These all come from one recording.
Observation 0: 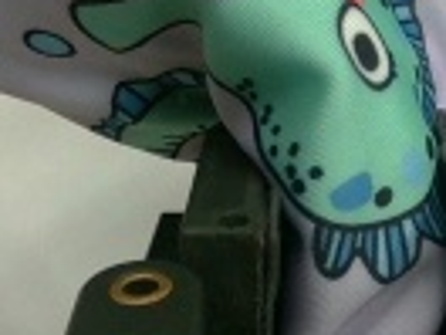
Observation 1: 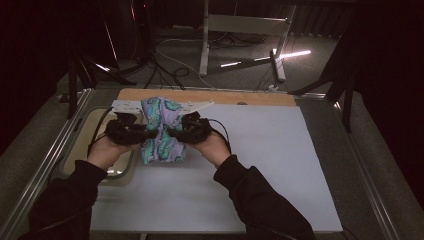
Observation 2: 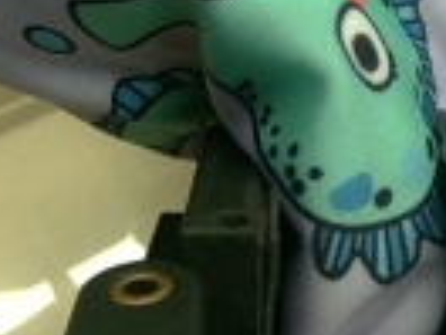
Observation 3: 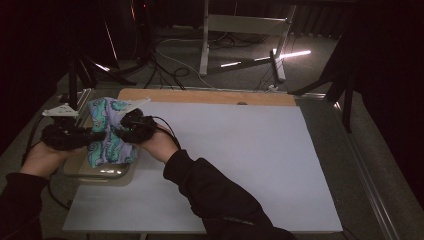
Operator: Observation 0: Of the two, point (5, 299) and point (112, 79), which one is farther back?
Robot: point (5, 299)
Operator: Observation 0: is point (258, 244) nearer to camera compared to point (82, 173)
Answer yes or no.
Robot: yes
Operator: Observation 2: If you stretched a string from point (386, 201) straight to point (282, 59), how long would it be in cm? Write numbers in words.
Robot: two centimetres
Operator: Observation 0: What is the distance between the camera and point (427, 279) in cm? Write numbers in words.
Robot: eight centimetres
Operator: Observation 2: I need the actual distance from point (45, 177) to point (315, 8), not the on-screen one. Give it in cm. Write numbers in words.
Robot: twenty-three centimetres
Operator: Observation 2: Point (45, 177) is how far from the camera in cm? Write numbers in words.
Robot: twenty-nine centimetres
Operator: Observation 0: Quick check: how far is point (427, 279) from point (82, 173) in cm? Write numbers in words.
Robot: twenty-three centimetres
